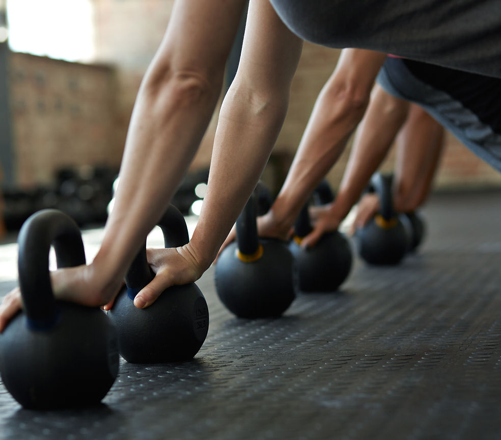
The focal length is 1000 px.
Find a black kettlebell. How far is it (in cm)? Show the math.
Position in the image: (166, 313)
Edges: (155, 362), (170, 205)
Apparent size = sqrt((170 - 155)^2 + (362 - 205)^2) = 158 px
Physical size: about 26.8 cm
Distance from the camera = focal length * physical size / apparent size = 1000 * 26.8 / 158 = 169.6 cm
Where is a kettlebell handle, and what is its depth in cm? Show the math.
Position in the image: (39, 262)
Edges: (33, 328), (54, 210)
Apparent size = sqrt((54 - 33)^2 + (328 - 210)^2) = 120 px
Physical size: about 17.2 cm
Distance from the camera = focal length * physical size / apparent size = 1000 * 17.2 / 120 = 143.3 cm
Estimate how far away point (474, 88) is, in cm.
219.0
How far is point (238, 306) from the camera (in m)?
2.102
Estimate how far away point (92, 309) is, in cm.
148.4
